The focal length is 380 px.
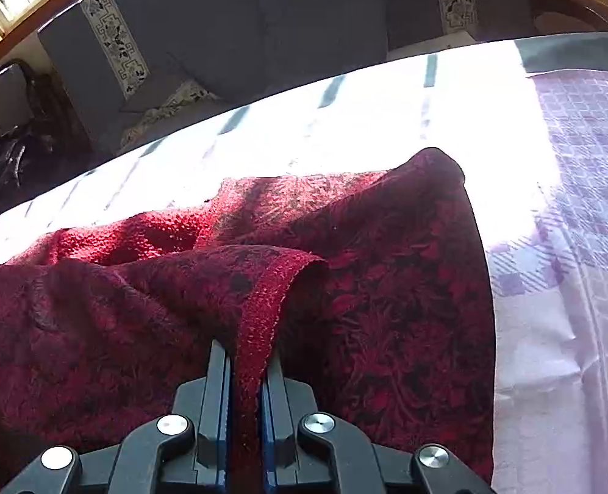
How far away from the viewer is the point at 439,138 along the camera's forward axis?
0.243m

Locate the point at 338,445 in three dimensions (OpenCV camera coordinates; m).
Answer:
(0.009, 0.042, 0.071)

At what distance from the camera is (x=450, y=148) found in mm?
233

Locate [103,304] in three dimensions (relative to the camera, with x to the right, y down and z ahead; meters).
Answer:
(-0.103, 0.030, 0.172)

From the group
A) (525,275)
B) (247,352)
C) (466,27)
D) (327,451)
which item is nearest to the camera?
(327,451)

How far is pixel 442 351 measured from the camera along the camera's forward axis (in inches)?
5.10

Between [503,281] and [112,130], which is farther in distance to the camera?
[112,130]

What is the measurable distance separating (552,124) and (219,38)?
1.015 m

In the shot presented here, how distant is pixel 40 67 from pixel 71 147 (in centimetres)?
53.1

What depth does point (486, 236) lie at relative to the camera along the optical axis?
184 millimetres

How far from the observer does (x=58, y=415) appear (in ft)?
0.478

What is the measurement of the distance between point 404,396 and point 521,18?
1263 mm

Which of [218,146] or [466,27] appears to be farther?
[466,27]

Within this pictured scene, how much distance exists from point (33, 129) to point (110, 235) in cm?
97.5

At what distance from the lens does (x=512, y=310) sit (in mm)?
155

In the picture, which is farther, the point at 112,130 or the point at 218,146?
the point at 112,130

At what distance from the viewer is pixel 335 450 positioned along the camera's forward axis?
0.070 m

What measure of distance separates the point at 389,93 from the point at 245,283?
0.244m

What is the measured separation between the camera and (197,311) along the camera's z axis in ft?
0.455

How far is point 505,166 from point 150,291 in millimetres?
217

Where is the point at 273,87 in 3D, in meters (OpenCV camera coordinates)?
(-0.078, -0.471, 1.033)

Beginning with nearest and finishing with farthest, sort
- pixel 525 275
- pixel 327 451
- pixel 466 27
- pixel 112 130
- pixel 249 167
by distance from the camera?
pixel 327 451 < pixel 525 275 < pixel 249 167 < pixel 466 27 < pixel 112 130

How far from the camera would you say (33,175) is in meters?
0.818
